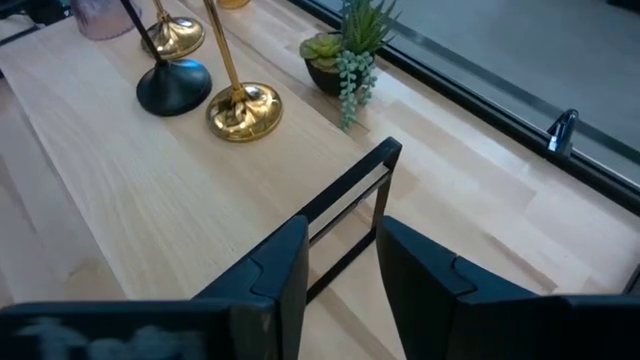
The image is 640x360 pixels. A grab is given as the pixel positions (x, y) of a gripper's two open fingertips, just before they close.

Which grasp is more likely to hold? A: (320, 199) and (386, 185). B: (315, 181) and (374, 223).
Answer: B

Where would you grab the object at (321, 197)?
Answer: [[329, 172], [380, 213]]

